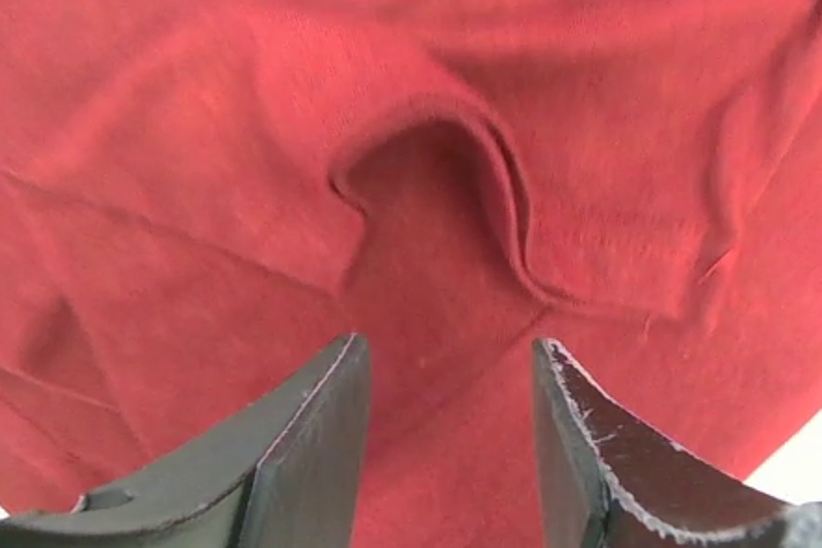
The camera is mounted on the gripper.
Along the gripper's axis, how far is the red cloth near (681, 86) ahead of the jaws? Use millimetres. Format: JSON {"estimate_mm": 73}
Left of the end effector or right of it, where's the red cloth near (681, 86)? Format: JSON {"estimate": "right"}
